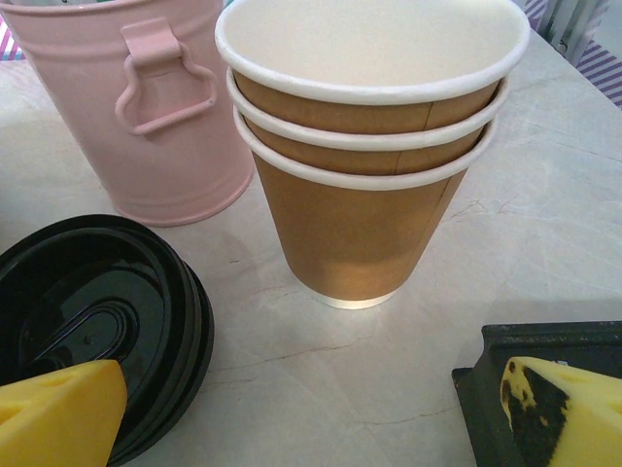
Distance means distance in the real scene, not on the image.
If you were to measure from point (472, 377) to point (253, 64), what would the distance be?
12.7 cm

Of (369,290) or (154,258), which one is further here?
(369,290)

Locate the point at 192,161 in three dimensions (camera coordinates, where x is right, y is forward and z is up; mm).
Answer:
(-58, 194, 37)

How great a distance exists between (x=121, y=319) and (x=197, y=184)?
0.084 metres

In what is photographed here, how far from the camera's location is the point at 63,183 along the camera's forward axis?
247 mm

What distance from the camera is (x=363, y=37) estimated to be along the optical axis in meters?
0.149

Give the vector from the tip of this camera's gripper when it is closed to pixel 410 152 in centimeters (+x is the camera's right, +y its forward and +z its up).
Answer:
(2.5, 0.4, 5.6)

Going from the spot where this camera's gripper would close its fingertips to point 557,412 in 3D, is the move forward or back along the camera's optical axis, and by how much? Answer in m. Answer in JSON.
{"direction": "back", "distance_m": 0.020}

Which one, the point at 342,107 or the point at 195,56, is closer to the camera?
the point at 342,107

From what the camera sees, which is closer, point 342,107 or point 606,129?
point 342,107

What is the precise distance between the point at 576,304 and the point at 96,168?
251 mm

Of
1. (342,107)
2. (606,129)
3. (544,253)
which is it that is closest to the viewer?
(342,107)

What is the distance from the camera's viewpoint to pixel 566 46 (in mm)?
405

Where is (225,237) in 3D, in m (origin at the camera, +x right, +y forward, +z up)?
(-0.045, 0.212, -0.002)

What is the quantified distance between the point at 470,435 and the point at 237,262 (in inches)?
5.10

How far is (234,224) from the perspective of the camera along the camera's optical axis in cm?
21.9

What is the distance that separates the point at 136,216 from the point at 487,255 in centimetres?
19.5

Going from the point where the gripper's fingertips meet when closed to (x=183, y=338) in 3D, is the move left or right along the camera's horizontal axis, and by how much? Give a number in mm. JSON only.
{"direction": "left", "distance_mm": 43}

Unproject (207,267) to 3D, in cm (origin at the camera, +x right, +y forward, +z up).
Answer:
(-5.2, 20.0, -1.7)

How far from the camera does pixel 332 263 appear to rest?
0.148 metres

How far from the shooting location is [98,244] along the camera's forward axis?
15.2 centimetres

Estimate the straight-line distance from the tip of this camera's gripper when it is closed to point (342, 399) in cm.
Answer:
7.1

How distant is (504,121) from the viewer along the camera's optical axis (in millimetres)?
276

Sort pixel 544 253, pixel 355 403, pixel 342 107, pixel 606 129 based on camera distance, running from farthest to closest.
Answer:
pixel 606 129
pixel 544 253
pixel 355 403
pixel 342 107

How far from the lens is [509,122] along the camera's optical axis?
0.902ft

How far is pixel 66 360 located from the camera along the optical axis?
141 mm

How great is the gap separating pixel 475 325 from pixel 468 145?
0.099 meters
